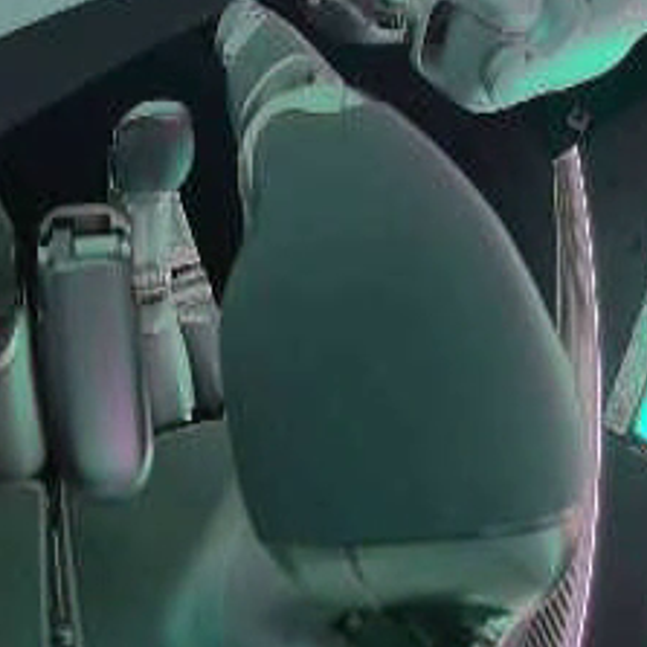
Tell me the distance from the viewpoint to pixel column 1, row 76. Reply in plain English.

In this image, the depth of pixel column 1, row 76 is roughly 17.2 centimeters.

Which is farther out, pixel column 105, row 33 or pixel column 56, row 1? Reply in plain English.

Looking at pixel column 105, row 33 and pixel column 56, row 1, the one further back is pixel column 105, row 33.

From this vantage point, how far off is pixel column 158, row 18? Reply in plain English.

The estimated depth of pixel column 158, row 18 from the camera is 29.4 centimeters.

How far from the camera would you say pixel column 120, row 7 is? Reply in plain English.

Along the camera's viewing axis, pixel column 120, row 7 is 22.7 centimeters out.

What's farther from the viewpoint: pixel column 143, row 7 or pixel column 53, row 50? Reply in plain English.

Looking at pixel column 143, row 7 and pixel column 53, row 50, the one further back is pixel column 143, row 7.

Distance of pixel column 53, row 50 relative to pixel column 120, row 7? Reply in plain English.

The segment joining pixel column 120, row 7 and pixel column 53, row 50 has a length of 6.2 centimeters.

